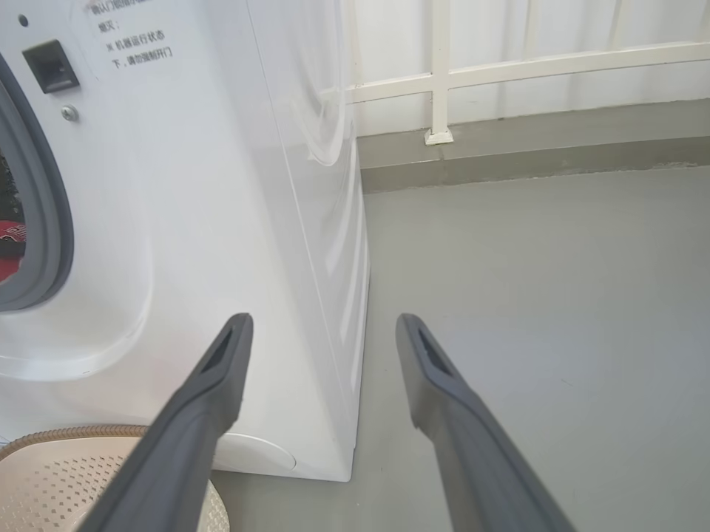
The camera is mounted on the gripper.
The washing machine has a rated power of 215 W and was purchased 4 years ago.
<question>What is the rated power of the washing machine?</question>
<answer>215 W</answer>
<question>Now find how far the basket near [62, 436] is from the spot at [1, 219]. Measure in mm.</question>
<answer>Around 244 millimeters.</answer>
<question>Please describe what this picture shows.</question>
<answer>A gripper's two grey fingers extend toward a white front-loading washing machine, with a beige basket beside it on a grey floor and a cream-white railing on a low kerb behind.</answer>
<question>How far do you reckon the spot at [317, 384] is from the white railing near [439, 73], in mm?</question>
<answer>Around 828 millimeters.</answer>
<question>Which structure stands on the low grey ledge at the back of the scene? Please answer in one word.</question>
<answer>Railing</answer>
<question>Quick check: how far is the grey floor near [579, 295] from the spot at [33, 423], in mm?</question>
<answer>Around 795 millimeters.</answer>
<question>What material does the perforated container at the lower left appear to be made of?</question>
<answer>Plastic</answer>
